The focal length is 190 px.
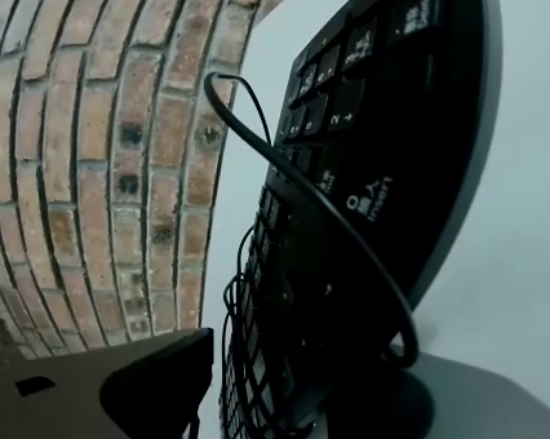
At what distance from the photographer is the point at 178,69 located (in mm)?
286

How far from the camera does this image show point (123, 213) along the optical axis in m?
0.323

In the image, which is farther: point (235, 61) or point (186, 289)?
point (186, 289)

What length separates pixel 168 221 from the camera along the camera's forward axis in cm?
37.4

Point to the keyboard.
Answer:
(386, 120)

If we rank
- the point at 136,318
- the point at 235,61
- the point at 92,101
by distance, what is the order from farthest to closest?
1. the point at 136,318
2. the point at 235,61
3. the point at 92,101

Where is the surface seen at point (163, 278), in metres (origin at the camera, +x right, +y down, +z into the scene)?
(-0.260, 0.136, 0.409)

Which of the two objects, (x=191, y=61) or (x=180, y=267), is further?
(x=180, y=267)

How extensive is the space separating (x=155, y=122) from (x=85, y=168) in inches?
6.09

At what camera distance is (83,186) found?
27.0cm

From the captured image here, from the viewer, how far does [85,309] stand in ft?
1.085

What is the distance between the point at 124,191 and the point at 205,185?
0.160 meters

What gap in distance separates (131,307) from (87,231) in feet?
0.726

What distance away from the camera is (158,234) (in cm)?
37.2

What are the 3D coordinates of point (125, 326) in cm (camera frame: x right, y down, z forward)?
(-39.2, 27.9, 39.6)

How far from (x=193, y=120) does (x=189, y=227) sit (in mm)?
217

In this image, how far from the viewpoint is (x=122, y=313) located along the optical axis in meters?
0.381

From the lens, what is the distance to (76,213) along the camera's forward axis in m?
0.276

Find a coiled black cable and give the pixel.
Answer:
[359,239]
